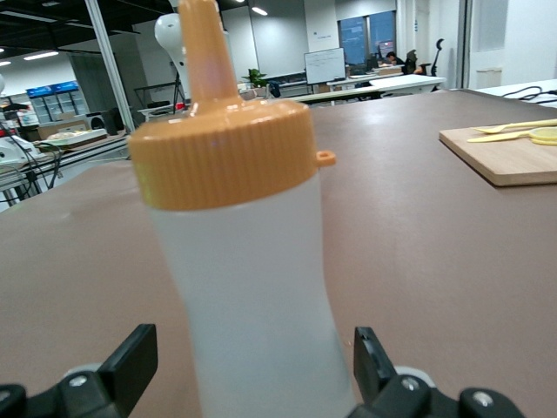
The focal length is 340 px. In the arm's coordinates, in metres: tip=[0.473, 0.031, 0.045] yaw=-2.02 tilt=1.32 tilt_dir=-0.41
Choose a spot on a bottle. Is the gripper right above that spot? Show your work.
Bottle: pixel (227, 173)
Spot straight below the gripper: (275, 405)
Offset right in the picture ~ 0.013 m (measured in the arm's xy plane; from this camera angle, the point appears left of the landing spot)
Offset up in the picture ~ -0.056 m (measured in the arm's xy plane; from this camera angle, the point appears above the landing spot)
Picture right, in the arm's axes = (cos(yaw), sin(yaw)) = (cos(-2.02), sin(-2.02)) = (-0.434, -0.901)
Picture up, in the arm's axes = (-sin(yaw), cos(yaw)) = (0.901, -0.434)
Move = offset right * picture right + offset up * picture up = 0.013 * (-0.434, -0.901) + (-0.056) * (0.901, -0.434) = (-0.056, 0.013) m
New position = tip + move = (0.473, 0.031) + (-0.056, 0.013) = (0.417, 0.044) m
Distance to move = sqrt((-0.056)**2 + 0.013**2) = 0.057 m
Lined up (within 0.02 m)? 0.057 >= 0.02, so no
